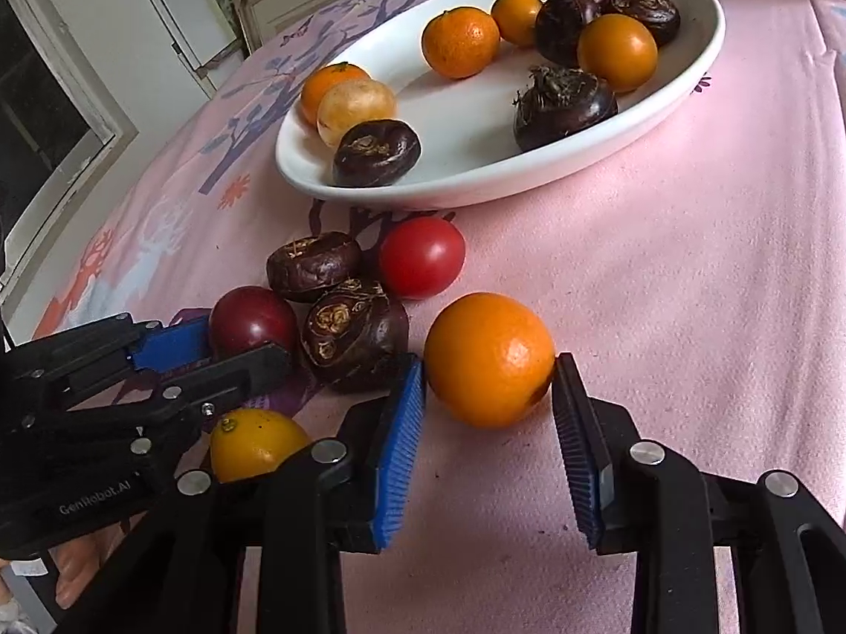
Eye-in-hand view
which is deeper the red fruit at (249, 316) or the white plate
white plate
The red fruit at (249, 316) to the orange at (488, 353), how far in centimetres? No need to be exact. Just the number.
10
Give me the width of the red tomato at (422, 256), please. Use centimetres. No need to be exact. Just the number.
3
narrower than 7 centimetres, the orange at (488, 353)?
Yes.
